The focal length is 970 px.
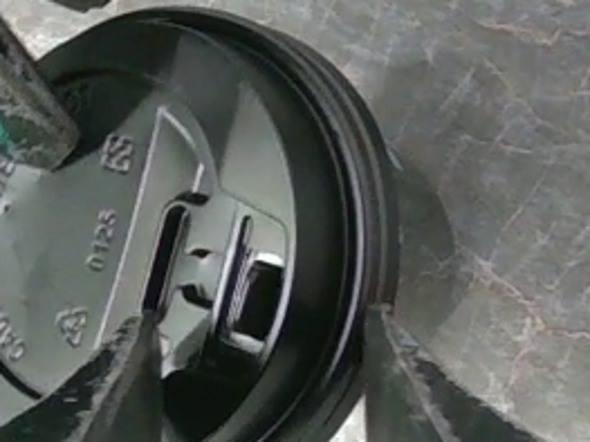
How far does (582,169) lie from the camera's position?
0.772 ft

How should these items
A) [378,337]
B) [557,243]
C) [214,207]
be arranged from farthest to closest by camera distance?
[557,243] > [214,207] > [378,337]

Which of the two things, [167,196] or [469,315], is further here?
[469,315]

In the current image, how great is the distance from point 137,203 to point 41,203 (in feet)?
0.07

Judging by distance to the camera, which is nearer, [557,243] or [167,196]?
[167,196]

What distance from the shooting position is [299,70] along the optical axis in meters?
0.16

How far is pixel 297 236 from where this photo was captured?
0.489ft

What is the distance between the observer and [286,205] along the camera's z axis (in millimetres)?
151

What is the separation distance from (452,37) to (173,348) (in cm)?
12.9

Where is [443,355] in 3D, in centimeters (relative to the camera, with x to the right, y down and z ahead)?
(3.7, 3.4, 24.7)

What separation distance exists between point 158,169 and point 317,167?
1.14 inches

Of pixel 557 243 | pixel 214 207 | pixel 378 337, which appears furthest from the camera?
pixel 557 243

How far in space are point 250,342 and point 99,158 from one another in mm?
45

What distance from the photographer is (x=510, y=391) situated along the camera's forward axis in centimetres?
23.9

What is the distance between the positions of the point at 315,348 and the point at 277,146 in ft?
0.11

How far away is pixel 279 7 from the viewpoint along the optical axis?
0.889 feet

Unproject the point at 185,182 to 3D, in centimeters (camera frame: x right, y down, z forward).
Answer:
(-1.8, -0.6, 16.2)

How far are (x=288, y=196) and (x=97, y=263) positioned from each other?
0.131 ft

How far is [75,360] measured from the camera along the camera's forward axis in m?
0.17

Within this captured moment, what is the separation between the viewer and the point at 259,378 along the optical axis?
14.9cm

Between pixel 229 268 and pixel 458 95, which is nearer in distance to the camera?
pixel 229 268

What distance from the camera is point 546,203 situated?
23.8cm

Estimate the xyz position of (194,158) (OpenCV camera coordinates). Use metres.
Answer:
(-0.017, -0.010, 0.161)
